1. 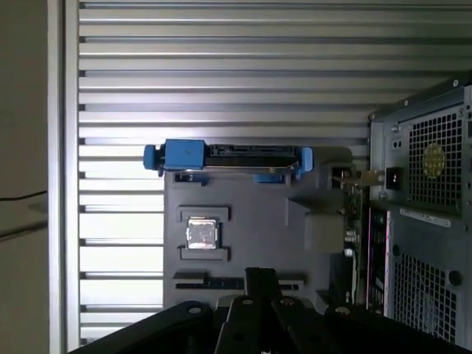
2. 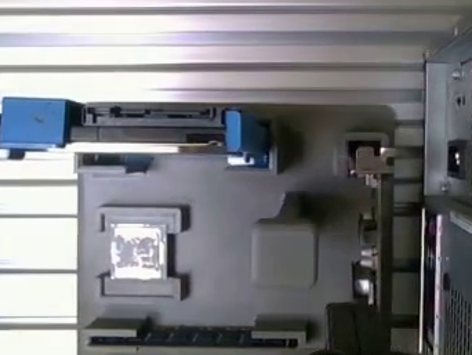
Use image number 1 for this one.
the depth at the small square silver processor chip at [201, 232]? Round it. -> Around 36cm.
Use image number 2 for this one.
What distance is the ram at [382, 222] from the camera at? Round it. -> I'd estimate 29cm.
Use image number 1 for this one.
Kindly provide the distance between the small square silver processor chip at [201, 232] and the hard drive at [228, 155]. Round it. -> Roughly 16cm in a straight line.
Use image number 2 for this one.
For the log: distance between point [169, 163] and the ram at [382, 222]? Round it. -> Roughly 16cm in a straight line.
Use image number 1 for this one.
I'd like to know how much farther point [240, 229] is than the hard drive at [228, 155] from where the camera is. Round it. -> It's 15cm deeper.
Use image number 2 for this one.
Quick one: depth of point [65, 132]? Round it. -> 23cm from the camera.
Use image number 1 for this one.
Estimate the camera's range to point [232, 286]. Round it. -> Around 36cm.
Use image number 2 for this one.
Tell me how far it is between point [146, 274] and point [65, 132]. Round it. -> Roughly 17cm.
